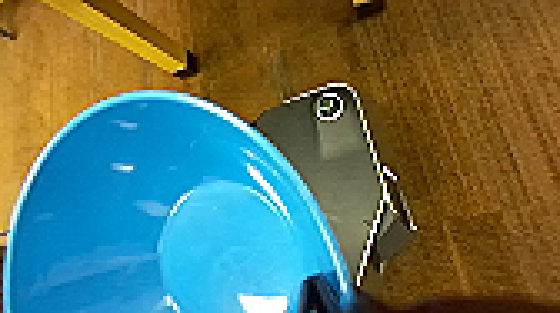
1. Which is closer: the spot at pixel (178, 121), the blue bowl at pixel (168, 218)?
the spot at pixel (178, 121)
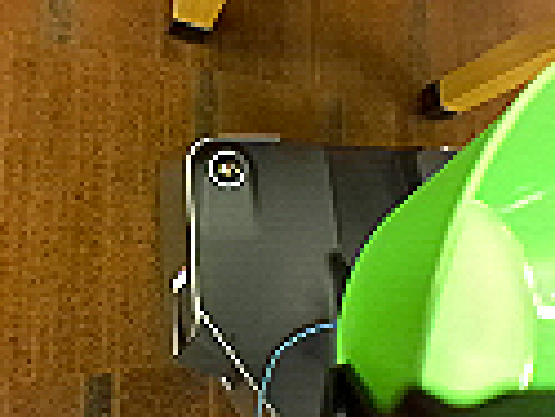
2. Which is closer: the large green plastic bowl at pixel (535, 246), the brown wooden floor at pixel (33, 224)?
the large green plastic bowl
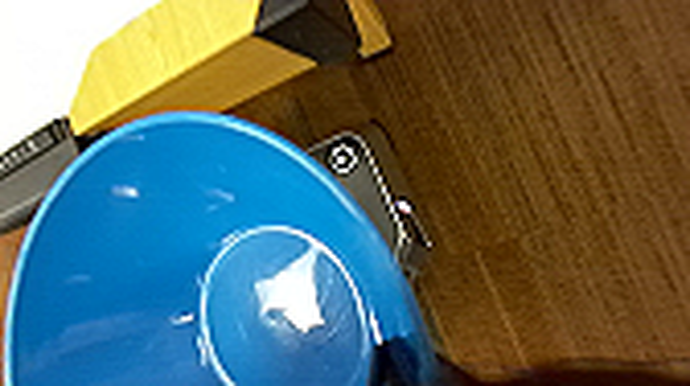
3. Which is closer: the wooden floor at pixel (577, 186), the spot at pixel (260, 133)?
the spot at pixel (260, 133)
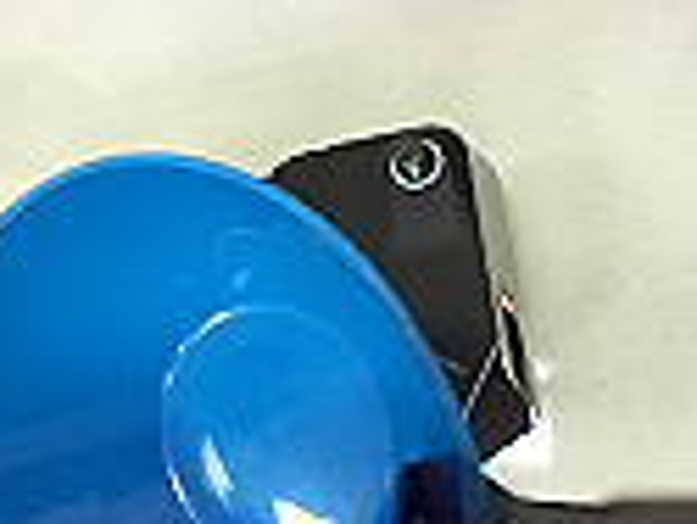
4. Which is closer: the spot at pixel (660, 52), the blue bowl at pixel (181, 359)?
the blue bowl at pixel (181, 359)
